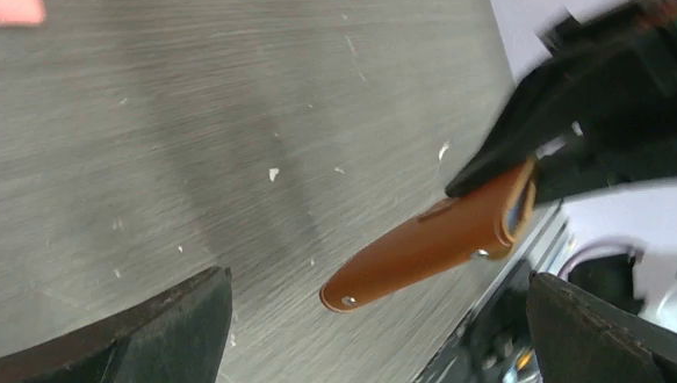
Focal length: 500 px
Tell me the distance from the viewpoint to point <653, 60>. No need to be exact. 0.16 meters
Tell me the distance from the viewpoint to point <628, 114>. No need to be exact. 0.19 meters
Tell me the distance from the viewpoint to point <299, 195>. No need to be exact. 0.34 meters
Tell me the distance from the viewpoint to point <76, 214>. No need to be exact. 0.23 meters
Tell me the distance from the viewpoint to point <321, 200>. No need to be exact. 0.35 meters
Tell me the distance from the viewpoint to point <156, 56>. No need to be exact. 0.28 meters
